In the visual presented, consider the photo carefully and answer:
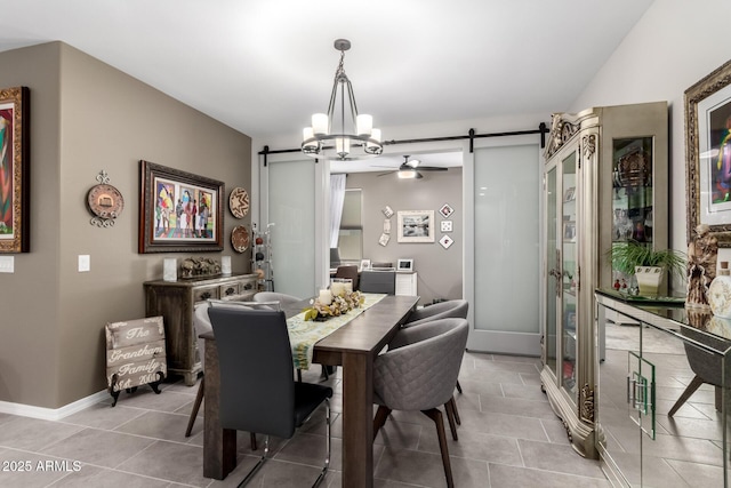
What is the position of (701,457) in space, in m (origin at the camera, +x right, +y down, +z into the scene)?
(1.06, 0.68, 1.13)

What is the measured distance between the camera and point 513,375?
3.43 metres

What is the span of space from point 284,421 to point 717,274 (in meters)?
1.83

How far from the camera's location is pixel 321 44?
254 centimetres

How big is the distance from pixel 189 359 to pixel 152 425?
72 centimetres

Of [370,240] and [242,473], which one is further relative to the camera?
[370,240]

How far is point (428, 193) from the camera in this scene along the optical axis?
6832mm

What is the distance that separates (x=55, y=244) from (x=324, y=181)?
9.30 ft

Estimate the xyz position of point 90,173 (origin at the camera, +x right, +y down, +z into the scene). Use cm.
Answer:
(-212, -55, 275)

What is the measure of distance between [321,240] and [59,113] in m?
2.80

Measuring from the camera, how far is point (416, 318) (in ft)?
9.89

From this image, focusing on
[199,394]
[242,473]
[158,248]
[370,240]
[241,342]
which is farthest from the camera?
[370,240]

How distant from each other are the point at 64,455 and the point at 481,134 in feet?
14.8

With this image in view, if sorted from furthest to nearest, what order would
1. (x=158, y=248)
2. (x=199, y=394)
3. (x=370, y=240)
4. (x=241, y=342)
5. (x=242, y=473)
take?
(x=370, y=240)
(x=158, y=248)
(x=199, y=394)
(x=242, y=473)
(x=241, y=342)

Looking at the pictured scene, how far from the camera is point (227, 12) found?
2.20 metres

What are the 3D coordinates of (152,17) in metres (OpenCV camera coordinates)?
(-1.36, -1.44, 2.27)

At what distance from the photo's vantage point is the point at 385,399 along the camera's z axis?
73.9 inches

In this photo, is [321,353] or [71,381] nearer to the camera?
[321,353]

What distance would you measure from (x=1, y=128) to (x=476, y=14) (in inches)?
137

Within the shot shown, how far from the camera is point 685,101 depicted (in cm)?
173

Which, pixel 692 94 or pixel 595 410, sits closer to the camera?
pixel 692 94

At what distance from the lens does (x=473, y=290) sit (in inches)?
165

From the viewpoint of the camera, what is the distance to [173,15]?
7.34 feet
